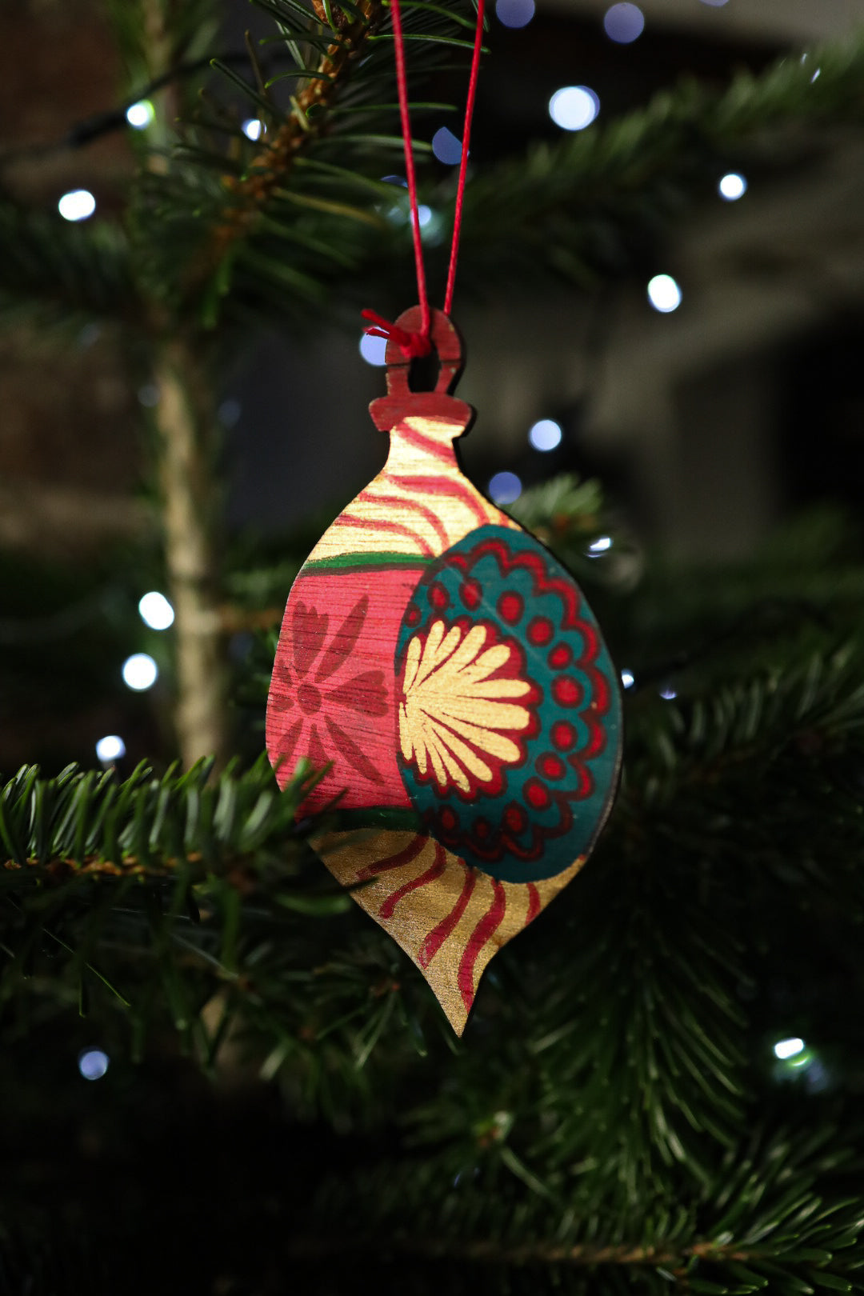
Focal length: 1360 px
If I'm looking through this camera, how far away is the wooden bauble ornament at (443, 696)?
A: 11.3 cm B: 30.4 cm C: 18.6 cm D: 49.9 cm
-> C
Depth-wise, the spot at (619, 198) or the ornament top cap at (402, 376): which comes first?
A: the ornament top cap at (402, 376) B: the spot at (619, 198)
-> A
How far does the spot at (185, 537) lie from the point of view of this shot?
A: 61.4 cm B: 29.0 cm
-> B
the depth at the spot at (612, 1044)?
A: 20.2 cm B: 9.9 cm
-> A
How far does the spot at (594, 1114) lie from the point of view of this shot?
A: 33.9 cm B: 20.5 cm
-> B
